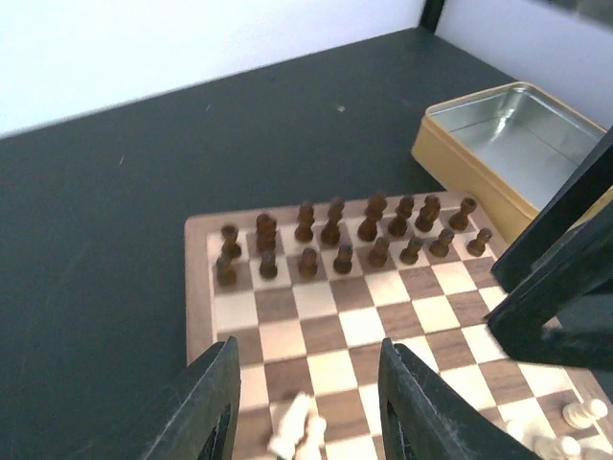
**Of the board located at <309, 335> and the pale cream turned chessman located at <579, 416>, which do my fingertips lie closer to? Return JSON.**
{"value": "board"}

